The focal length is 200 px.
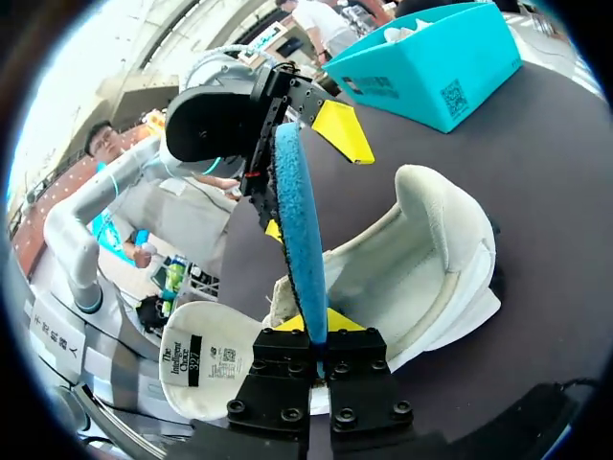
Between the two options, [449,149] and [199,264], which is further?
[199,264]

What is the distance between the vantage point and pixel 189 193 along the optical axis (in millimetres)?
769

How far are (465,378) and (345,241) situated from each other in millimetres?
213

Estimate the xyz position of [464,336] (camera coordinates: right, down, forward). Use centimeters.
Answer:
(11.4, 8.0, 11.5)

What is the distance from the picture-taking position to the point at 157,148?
0.416 metres

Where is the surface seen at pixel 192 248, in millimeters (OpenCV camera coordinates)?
(-603, 61, 817)

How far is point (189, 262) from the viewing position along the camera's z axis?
5.978 ft

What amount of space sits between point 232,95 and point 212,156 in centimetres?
5.8

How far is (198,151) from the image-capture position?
0.454 ft

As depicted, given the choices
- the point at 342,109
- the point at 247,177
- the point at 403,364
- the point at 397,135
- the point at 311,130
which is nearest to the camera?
the point at 342,109

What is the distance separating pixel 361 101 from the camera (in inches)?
16.03

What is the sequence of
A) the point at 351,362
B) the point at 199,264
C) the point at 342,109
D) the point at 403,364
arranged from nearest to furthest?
the point at 351,362 < the point at 342,109 < the point at 403,364 < the point at 199,264

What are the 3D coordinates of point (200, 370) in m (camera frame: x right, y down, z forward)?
(-0.076, 0.086, 0.090)

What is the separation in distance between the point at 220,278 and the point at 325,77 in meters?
2.925

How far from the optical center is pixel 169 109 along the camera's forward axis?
0.103 metres

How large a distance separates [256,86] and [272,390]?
182mm

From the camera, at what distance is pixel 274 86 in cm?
11.1

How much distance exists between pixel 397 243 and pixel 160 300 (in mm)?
2398

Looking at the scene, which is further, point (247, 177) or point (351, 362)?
point (247, 177)

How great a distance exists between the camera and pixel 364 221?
0.256 metres

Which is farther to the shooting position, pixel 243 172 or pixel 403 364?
pixel 243 172

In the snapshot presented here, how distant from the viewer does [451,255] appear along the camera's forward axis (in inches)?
2.92

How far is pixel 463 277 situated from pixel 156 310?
2390mm
